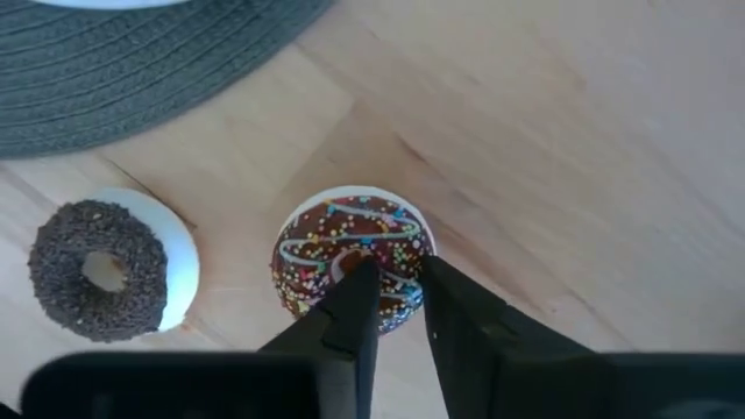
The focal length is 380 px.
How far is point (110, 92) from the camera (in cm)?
11.5
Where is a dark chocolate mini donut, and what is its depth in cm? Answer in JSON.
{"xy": [100, 270], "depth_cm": 11.6}
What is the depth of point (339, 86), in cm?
11.4
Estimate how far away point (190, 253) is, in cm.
12.6
